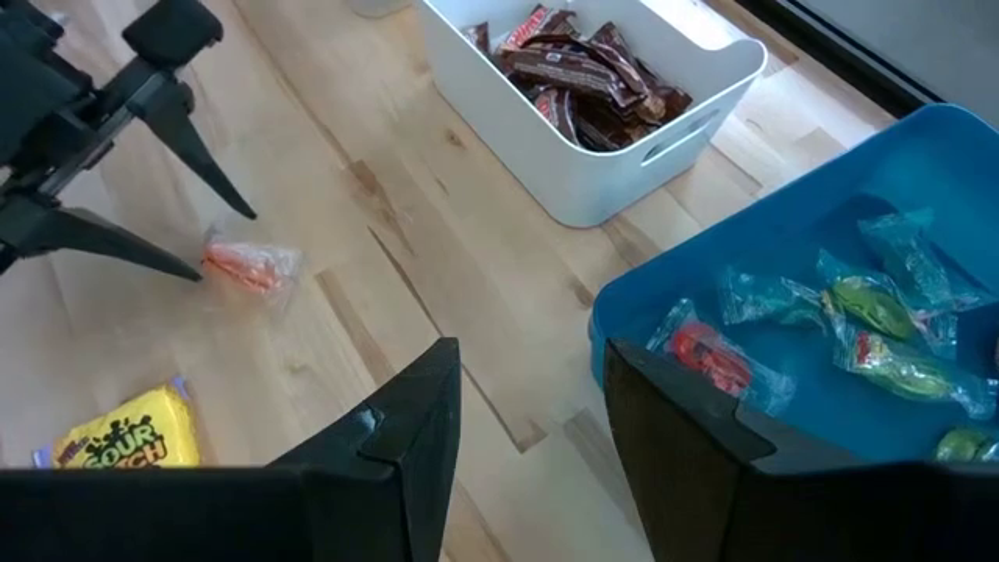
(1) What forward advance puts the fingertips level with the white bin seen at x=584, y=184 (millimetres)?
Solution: ~178 mm
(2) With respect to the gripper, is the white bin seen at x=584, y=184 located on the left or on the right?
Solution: right
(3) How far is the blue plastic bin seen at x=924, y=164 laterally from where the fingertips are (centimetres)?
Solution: right 24.8 cm
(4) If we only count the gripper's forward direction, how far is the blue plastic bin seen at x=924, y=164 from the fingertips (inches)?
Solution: ~8.4 in
